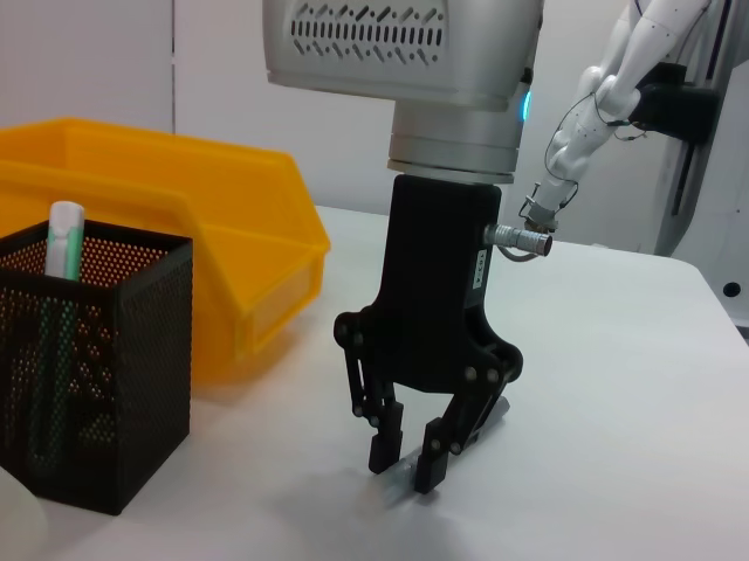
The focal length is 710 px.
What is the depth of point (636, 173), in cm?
226.8
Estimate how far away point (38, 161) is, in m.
0.508
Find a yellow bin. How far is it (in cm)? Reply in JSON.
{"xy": [238, 199], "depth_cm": 50.5}
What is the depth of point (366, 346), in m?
0.319
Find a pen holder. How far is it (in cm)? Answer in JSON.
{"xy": [97, 347], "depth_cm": 28.8}
